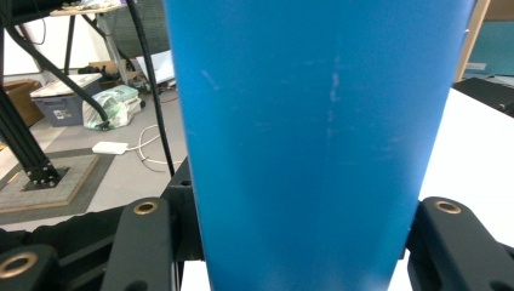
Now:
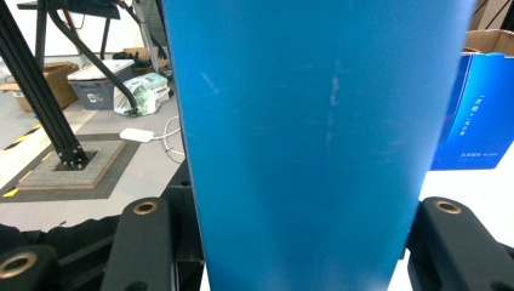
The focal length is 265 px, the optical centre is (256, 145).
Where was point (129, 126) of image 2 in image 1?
[101, 140]
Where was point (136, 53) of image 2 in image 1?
[103, 67]
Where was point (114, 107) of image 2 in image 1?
[84, 122]
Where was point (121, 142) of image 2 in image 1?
[95, 156]
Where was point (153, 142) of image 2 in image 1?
[128, 153]
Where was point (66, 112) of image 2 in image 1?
[32, 130]
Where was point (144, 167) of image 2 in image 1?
[121, 179]
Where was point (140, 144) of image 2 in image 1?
[114, 157]
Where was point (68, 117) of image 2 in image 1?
[35, 135]
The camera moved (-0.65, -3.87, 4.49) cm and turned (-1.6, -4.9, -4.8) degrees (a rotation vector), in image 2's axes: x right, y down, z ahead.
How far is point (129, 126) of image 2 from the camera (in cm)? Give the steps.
In image 1: (101, 140)
Lens distortion: small
With the camera's turn undone = (101, 140) rotated by (1.6, 4.9, 4.8) degrees = (131, 121)
Shift in y = 121 - 126 = -5 px, too small to triangulate
Estimated depth ≈ 194.6 cm
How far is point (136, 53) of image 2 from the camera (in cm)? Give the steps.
In image 1: (103, 67)
Lens distortion: small
With the camera's turn undone = (103, 67) rotated by (1.6, 4.9, 4.8) degrees = (138, 51)
Shift in x = 138 - 136 = 2 px, too small to triangulate
Estimated depth ≈ 322.8 cm
